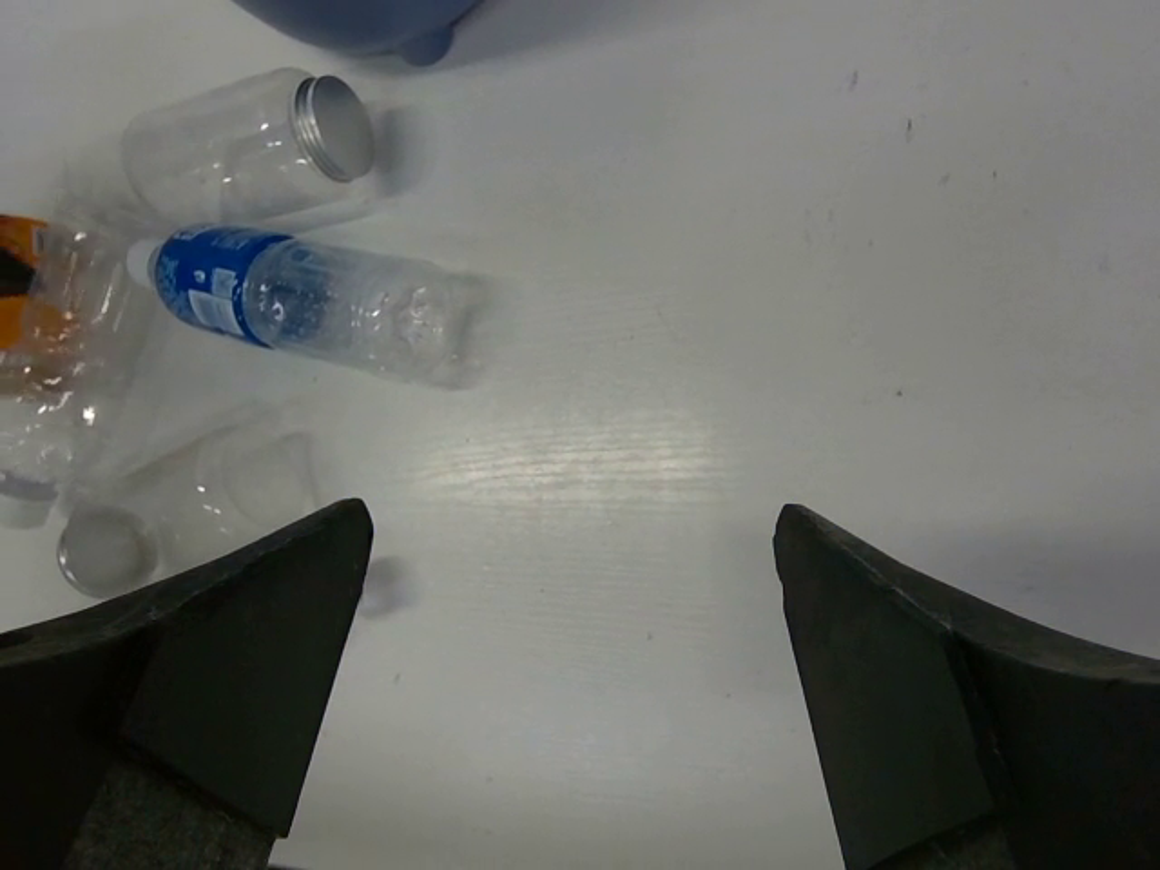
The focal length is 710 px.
[INFO] the bottle at [381, 316] physical width: 0.056 m
[INFO] camera-to-bottle at [381, 316] distance: 0.351 m
